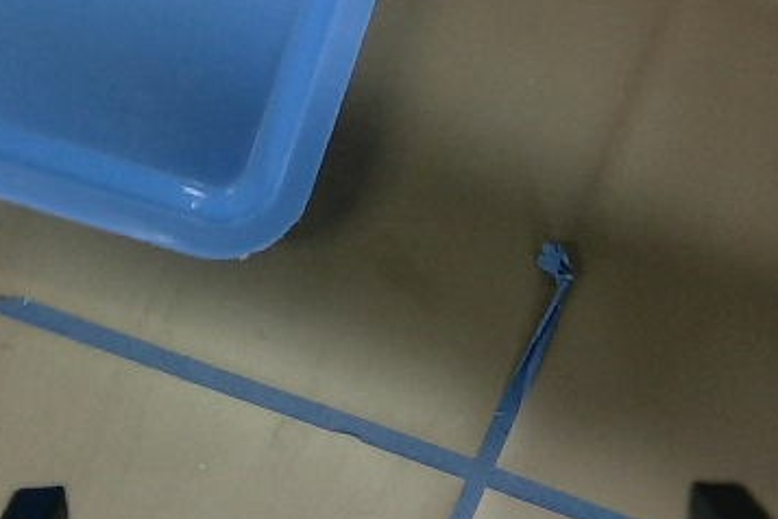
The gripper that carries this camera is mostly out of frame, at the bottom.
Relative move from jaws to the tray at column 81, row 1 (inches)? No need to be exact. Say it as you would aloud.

Four inches left / three inches up / eleven inches forward.

